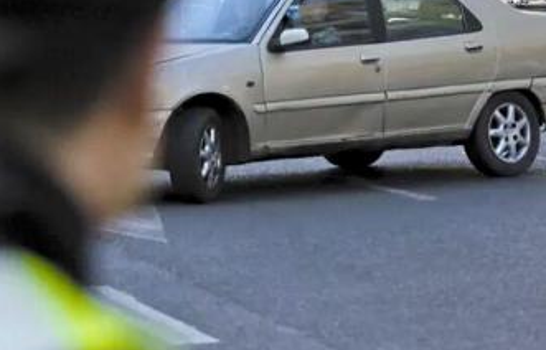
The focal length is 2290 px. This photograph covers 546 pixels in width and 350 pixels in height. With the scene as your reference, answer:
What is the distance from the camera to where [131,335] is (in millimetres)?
1306

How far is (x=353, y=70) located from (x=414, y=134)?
0.60 meters

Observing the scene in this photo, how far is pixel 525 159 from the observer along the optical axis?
576 inches

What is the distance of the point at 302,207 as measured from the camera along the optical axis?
13259 millimetres

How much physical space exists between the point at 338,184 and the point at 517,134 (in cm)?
119

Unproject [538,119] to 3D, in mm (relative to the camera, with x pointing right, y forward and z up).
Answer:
(1718, 14761, 357)

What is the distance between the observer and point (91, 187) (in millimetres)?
1421

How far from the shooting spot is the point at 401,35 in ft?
46.9

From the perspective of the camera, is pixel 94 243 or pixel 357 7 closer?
pixel 94 243

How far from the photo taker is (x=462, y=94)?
1441 centimetres

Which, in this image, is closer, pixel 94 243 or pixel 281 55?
pixel 94 243

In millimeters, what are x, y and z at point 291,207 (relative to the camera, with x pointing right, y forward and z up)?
(105, 13269, -186)

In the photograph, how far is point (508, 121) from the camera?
14.6 m

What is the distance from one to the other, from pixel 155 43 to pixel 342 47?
12.5 metres

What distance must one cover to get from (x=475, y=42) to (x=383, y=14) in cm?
68

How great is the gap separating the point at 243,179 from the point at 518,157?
5.87 feet

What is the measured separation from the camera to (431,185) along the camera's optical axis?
1423cm

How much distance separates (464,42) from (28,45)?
43.3ft

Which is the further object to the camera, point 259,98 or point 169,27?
point 259,98

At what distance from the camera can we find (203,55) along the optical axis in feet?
44.5

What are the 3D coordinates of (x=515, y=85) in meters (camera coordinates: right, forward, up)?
(1.55, 14.61, 0.57)
